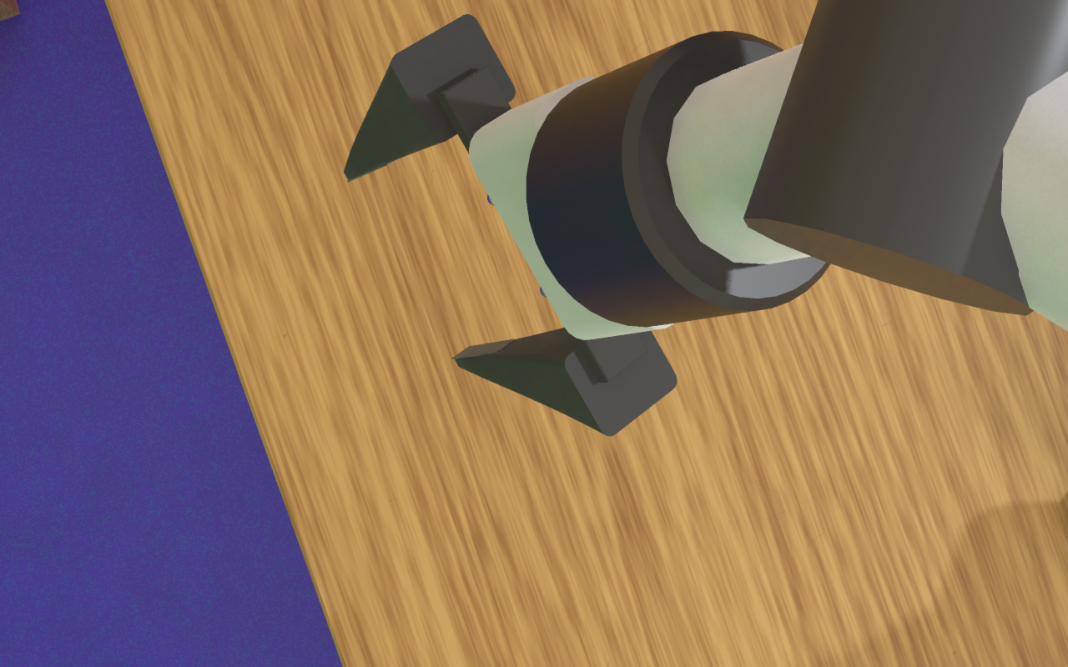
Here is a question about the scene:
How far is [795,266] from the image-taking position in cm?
41.3

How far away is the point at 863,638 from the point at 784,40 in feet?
0.895

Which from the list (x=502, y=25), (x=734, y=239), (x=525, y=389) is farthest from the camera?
(x=502, y=25)

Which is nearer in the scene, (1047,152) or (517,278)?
(1047,152)

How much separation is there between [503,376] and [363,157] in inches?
3.71

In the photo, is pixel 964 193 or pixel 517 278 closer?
pixel 964 193

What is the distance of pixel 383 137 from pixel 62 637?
102.2 centimetres

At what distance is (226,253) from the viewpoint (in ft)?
2.312

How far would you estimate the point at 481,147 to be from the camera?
47.8cm

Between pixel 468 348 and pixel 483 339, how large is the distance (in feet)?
0.332

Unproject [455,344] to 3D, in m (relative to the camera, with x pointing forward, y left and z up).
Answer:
(0.705, 0.035, -0.005)

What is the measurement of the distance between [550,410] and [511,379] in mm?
142

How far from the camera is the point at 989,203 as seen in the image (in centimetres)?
31.5

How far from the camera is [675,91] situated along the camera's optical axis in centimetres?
39.9

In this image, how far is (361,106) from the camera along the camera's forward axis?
0.704 m

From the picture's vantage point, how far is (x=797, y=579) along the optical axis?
70.5 cm

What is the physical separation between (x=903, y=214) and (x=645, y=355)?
21.4 cm

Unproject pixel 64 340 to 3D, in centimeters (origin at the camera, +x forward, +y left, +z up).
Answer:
(141.9, 42.7, -0.6)

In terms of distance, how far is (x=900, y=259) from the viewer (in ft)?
1.062

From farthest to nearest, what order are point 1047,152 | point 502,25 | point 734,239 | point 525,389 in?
point 502,25 → point 525,389 → point 734,239 → point 1047,152

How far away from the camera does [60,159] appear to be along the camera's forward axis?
141.8 centimetres

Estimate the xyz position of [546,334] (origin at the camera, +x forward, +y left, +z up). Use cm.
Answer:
(55.5, -0.4, 0.0)
